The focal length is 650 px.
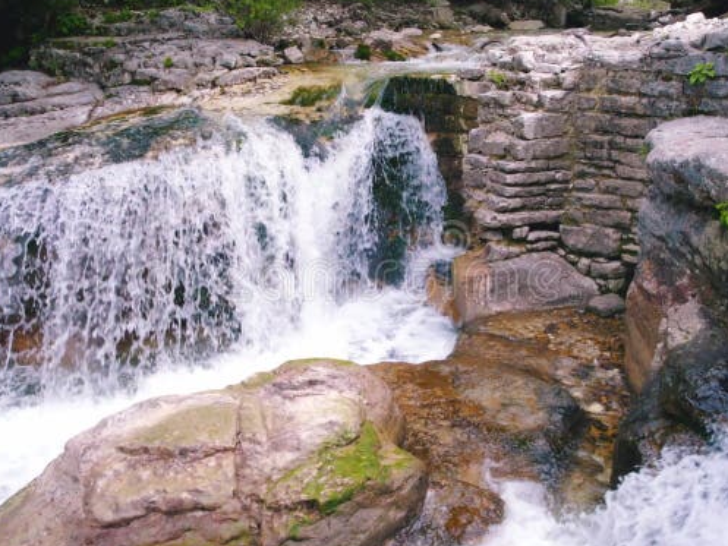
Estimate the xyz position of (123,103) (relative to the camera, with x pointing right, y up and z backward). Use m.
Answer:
(-3.27, 2.31, -8.73)

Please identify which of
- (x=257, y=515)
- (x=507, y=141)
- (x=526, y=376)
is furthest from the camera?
(x=507, y=141)

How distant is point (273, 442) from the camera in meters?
3.71

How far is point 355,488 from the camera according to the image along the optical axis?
11.8ft

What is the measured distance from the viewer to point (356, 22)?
1368 centimetres

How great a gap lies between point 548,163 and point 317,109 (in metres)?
3.24

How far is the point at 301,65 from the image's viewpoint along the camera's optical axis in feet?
32.8

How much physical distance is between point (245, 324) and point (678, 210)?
13.4 ft

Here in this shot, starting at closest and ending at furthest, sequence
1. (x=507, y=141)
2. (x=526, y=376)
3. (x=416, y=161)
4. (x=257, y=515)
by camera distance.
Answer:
(x=257, y=515), (x=526, y=376), (x=507, y=141), (x=416, y=161)

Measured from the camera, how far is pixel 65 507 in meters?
3.55

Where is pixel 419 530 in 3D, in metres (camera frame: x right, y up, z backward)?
(0.32, -1.48, -3.76)

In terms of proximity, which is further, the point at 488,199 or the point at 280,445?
the point at 488,199

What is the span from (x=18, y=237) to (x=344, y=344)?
320cm

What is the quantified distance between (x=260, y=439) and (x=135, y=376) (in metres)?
2.60

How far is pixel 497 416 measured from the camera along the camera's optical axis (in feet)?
15.1

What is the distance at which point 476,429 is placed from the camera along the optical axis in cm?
450

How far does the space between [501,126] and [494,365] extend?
2300mm

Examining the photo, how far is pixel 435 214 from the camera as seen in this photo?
7.53 meters

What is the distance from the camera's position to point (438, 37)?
13.2m

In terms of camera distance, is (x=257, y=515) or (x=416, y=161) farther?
(x=416, y=161)

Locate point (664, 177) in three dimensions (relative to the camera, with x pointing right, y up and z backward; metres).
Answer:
(1.97, 0.63, -4.25)

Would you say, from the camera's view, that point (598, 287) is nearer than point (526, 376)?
No

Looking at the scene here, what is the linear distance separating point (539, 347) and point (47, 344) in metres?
4.39
